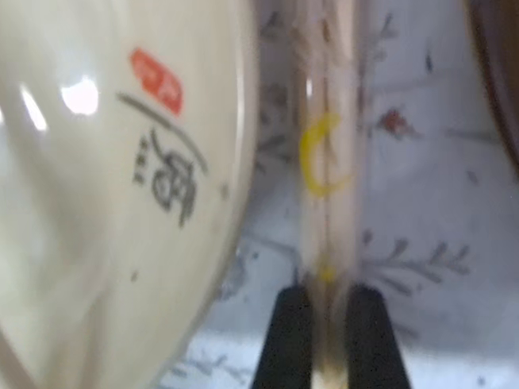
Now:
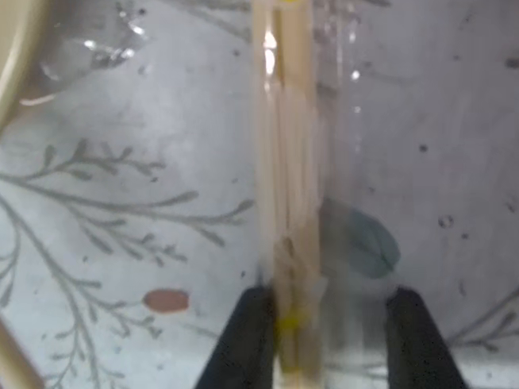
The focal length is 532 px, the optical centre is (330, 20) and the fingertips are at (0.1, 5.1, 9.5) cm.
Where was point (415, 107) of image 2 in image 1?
[480, 351]
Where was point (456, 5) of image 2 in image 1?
out of view
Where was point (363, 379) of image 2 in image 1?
out of view
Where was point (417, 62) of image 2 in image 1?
[486, 318]
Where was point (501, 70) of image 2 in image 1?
out of view
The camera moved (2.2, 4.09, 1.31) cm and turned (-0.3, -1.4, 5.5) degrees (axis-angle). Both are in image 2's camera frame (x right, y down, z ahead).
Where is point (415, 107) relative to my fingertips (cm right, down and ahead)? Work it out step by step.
Match in image 1: (480, 351)
Lens distortion: small, but non-square pixels can throw off triangulation
Depth ≈ 8.6 cm
Right of the camera = (x - centre x) · depth / focal length = (415 - 330) · 8.6 / 532 = 1.4 cm
Down from the camera = (y - centre y) · depth / focal length = (107 - 20) · 8.6 / 532 = 1.4 cm
From the fingertips = (right, down, depth) - fingertips = (1.4, 1.4, 8.6) - (0.1, 5.1, 9.5) = (1.3, -3.7, -0.9) cm
Between the fingers? no
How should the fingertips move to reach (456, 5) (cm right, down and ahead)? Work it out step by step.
Match in image 1: out of view, so can't triangulate
Depth ≈ 8.1 cm
Right of the camera = (x - centre x) · depth / focal length = (456 - 330) · 8.1 / 532 = 1.9 cm
Down from the camera = (y - centre y) · depth / focal length = (5 - 20) · 8.1 / 532 = -0.2 cm
From the fingertips = (right, down, depth) - fingertips = (1.9, -0.2, 8.1) - (0.1, 5.1, 9.5) = (1.8, -5.3, -1.4) cm
Between the fingers? no
